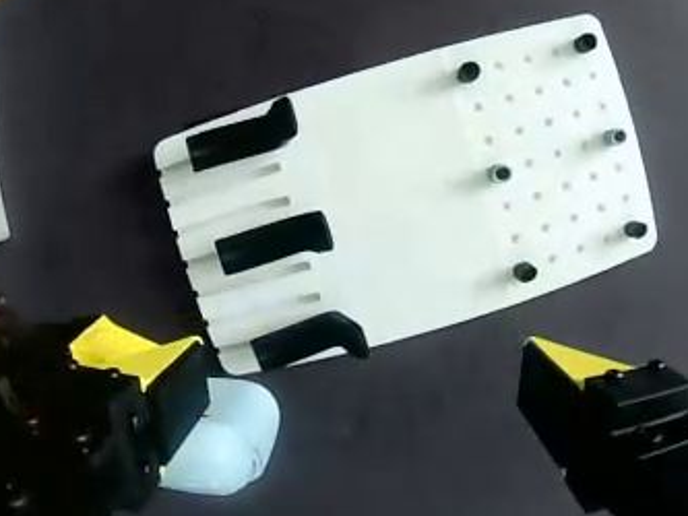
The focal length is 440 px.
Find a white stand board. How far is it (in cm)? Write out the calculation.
Location: (395, 147)
Opposite edges: (371, 68), (447, 325)
Apparent size = sqrt((447 - 371)^2 + (325 - 68)^2) = 268 px
True size: about 15.9 cm
Distance = focal length * true size / apparent size = 440 * 15.9 / 268 = 26.1 cm
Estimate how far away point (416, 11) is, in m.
0.251
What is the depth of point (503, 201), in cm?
24.8
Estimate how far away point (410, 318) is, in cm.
25.3
